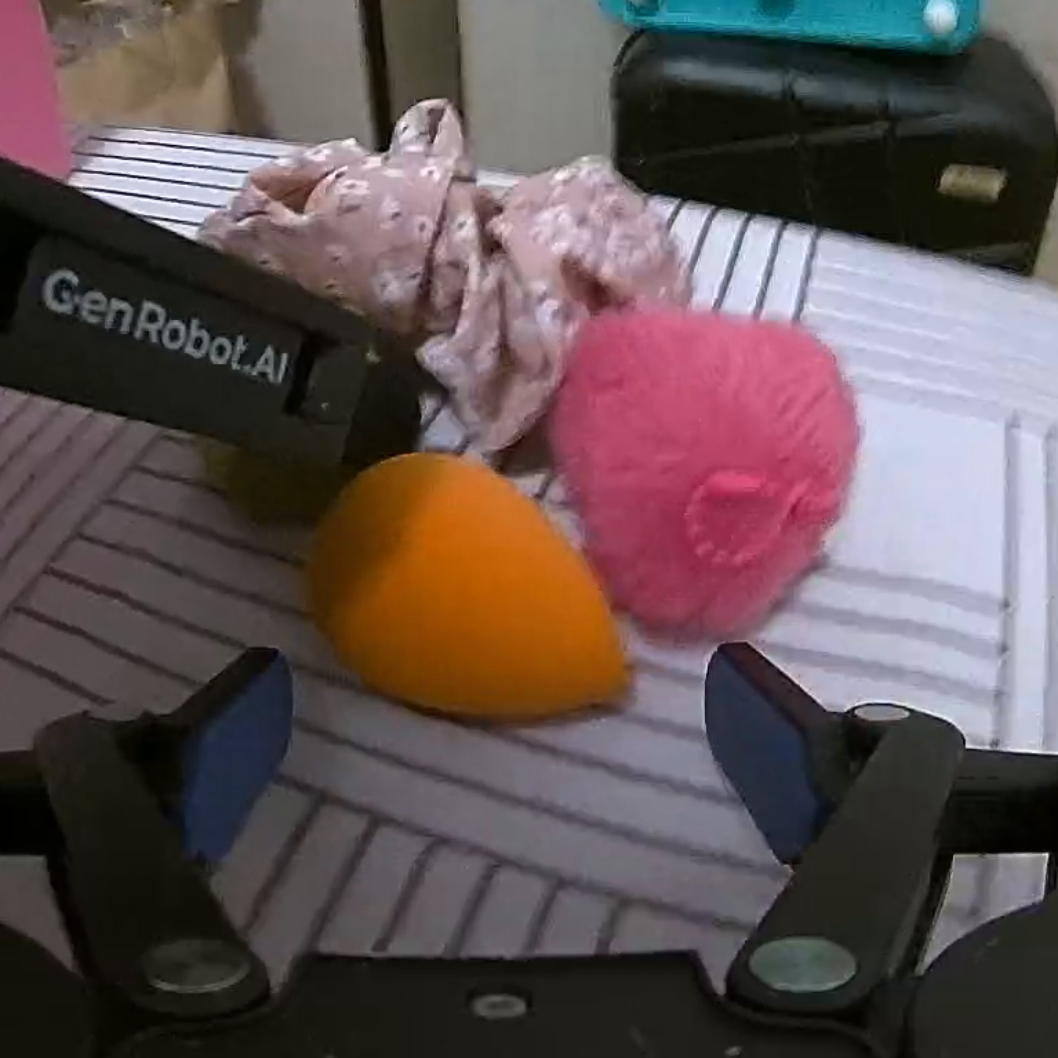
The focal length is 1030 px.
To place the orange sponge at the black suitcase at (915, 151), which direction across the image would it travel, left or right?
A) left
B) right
B
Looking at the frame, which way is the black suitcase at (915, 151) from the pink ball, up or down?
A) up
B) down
A
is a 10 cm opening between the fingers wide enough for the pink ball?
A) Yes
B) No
A
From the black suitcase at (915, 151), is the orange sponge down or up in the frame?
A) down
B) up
A
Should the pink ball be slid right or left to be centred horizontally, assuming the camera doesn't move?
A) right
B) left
B
